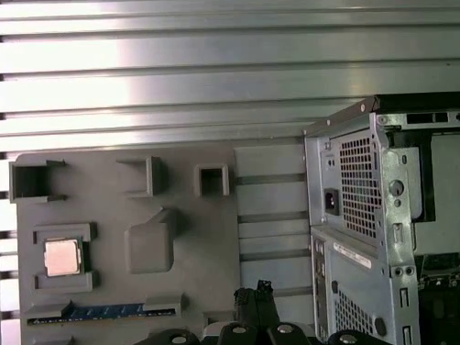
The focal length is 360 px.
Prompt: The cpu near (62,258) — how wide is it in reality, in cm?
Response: Best guess: 4 cm.

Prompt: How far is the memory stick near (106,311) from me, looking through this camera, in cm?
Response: It's 35 cm away.

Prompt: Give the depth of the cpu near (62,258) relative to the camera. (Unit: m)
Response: The depth is 0.35 m.

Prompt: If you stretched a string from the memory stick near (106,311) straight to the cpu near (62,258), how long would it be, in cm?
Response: My estimate is 7 cm.

